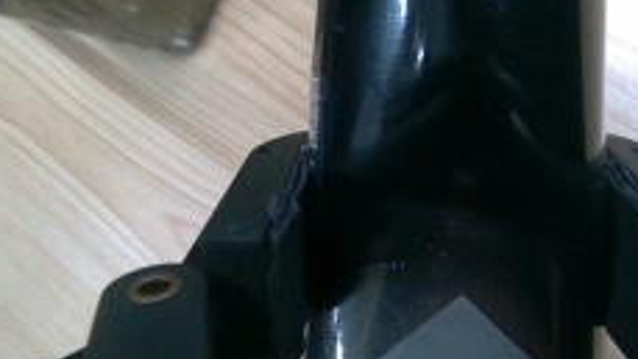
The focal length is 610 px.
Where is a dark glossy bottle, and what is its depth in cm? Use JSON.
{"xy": [458, 276], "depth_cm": 7.8}
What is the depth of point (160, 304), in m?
0.065
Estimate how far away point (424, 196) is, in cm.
7.9
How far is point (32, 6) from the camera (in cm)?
22.3
